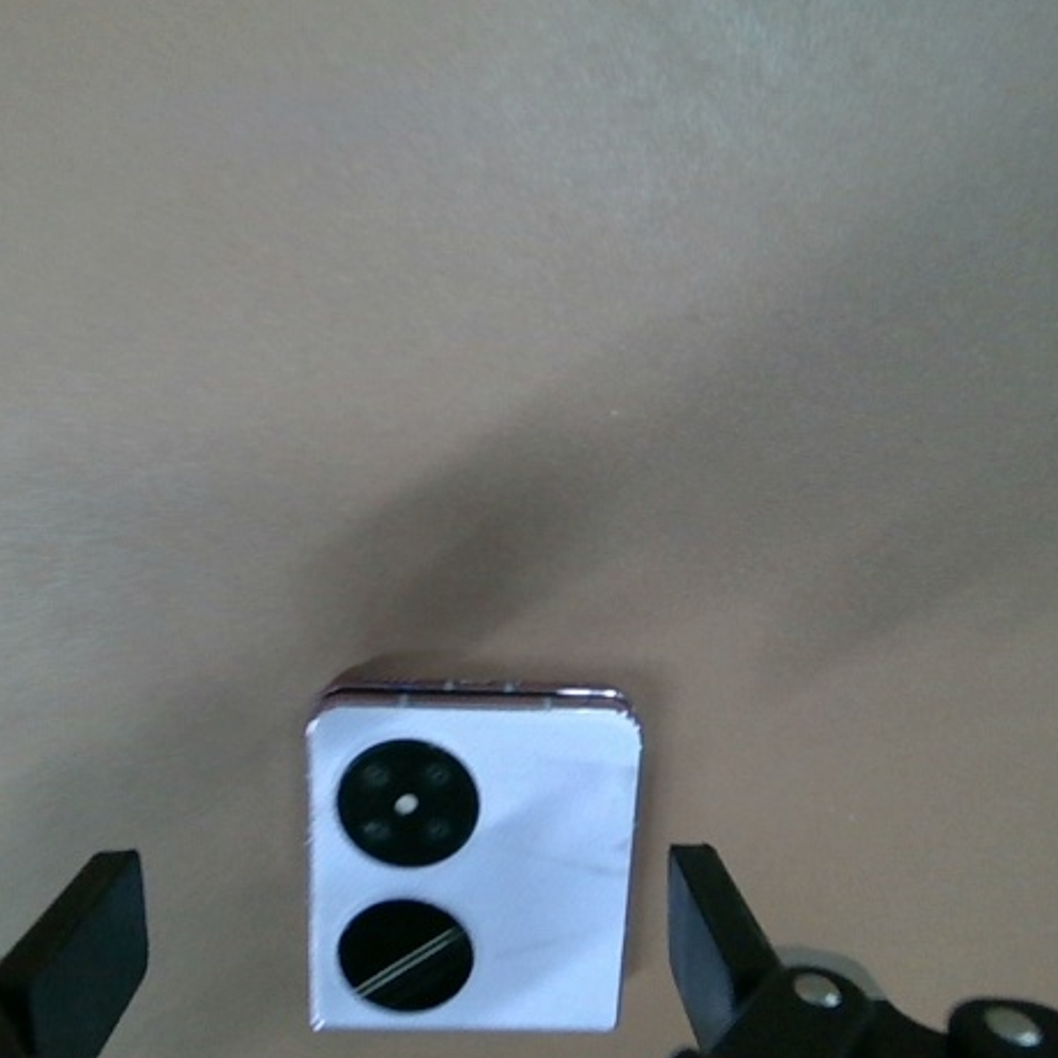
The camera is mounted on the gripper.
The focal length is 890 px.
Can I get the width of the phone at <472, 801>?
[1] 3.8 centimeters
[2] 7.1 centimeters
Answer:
2
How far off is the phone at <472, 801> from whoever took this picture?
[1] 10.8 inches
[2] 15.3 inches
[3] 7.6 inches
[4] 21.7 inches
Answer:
3
